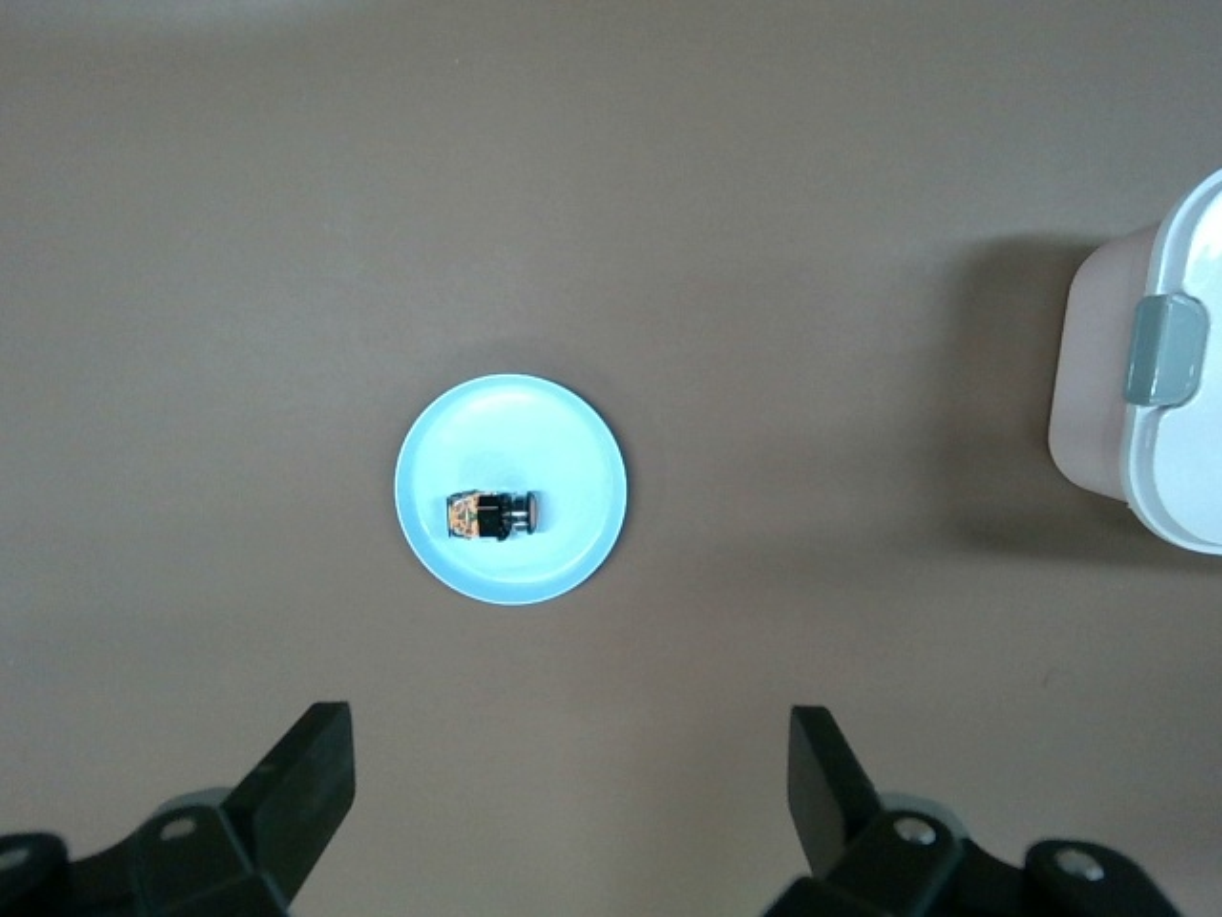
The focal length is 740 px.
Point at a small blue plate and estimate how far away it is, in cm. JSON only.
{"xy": [554, 430], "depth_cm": 59.7}
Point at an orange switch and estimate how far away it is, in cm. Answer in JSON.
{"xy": [495, 514], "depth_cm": 57.3}
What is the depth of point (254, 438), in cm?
60.7
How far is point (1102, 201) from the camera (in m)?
0.574
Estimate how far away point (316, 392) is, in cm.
60.2
